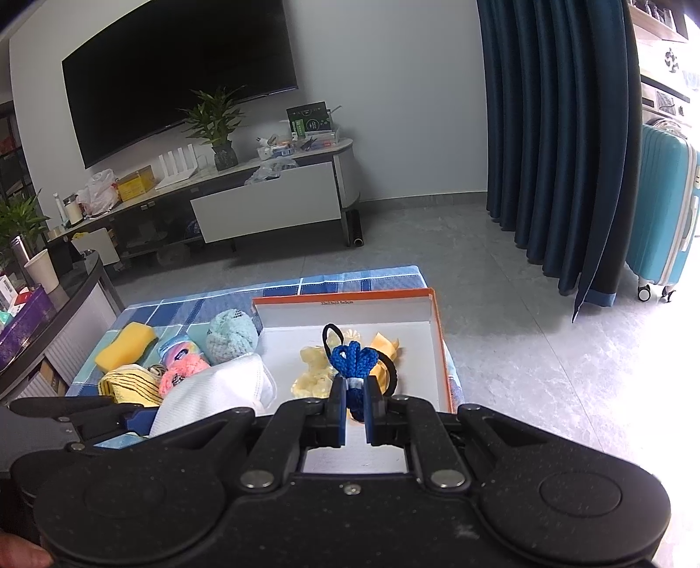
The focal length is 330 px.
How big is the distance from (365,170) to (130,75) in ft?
4.616

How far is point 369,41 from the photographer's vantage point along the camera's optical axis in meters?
1.146

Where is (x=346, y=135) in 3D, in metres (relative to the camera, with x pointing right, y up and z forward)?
(-0.033, 0.835, 1.446)

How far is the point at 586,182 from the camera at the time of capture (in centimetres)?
72.9

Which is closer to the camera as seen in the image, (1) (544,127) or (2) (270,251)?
(1) (544,127)

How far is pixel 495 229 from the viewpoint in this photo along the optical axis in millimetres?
1392

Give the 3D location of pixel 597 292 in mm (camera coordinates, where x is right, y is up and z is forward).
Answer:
(769, 39, 812)

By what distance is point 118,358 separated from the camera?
381mm

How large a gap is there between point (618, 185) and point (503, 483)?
87.6 centimetres

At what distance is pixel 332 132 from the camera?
48.85 inches

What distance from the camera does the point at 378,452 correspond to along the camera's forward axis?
9.77 inches

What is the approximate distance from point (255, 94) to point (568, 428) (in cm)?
168.9

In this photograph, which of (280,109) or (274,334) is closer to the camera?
(274,334)

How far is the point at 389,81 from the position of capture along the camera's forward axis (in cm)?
127.4

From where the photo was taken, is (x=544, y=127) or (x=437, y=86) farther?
(x=437, y=86)

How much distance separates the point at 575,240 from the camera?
33.13 inches

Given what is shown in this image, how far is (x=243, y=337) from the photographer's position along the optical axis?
35.9cm

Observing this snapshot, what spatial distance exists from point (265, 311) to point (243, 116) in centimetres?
130.8

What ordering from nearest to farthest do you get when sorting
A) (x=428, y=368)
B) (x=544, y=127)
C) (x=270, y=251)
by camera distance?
(x=428, y=368), (x=544, y=127), (x=270, y=251)

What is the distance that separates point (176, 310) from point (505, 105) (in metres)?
1.359

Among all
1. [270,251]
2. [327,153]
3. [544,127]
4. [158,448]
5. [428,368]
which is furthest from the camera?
[270,251]

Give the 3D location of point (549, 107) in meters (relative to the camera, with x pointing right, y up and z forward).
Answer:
(0.637, 0.641, 0.768)

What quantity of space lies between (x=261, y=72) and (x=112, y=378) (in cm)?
144.2
